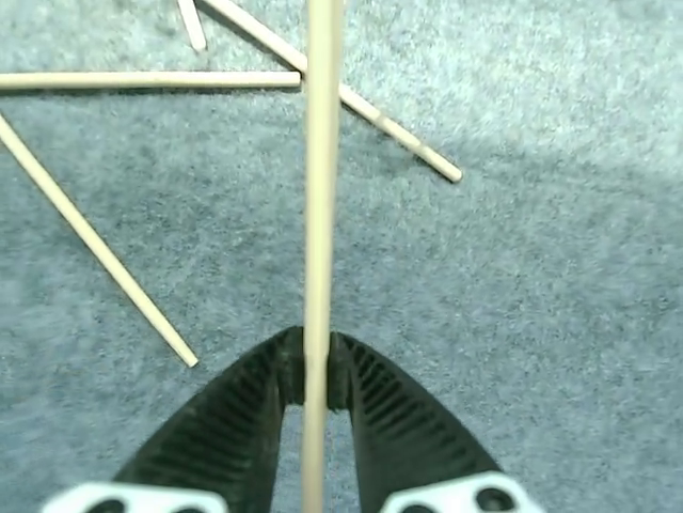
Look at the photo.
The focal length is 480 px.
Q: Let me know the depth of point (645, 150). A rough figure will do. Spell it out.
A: nine inches
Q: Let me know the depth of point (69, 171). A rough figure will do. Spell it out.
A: eight inches
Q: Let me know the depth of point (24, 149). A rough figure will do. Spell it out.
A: eight inches
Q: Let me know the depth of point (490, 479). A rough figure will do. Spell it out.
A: three inches
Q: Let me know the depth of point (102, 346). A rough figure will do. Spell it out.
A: eight inches
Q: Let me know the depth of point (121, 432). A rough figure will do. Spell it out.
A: eight inches
